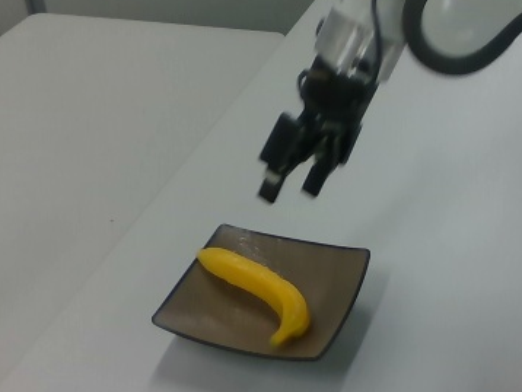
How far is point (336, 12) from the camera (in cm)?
90.6
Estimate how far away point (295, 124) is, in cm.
91.6
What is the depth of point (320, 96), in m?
0.93
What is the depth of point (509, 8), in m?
0.77
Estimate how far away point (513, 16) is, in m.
0.77
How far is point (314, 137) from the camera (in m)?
0.95
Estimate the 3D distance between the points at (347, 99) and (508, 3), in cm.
20.9
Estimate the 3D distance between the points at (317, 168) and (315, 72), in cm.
13.9
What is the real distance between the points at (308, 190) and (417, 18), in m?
0.30
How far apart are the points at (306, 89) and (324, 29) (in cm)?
6.5
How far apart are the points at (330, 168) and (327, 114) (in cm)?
10.7
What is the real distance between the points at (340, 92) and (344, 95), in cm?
0.6
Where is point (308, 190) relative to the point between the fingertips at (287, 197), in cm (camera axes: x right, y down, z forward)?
2.5, -1.0, 3.4
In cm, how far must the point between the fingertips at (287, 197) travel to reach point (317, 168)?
5.5
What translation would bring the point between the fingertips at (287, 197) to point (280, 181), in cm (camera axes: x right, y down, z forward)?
-0.9, -1.5, -5.7
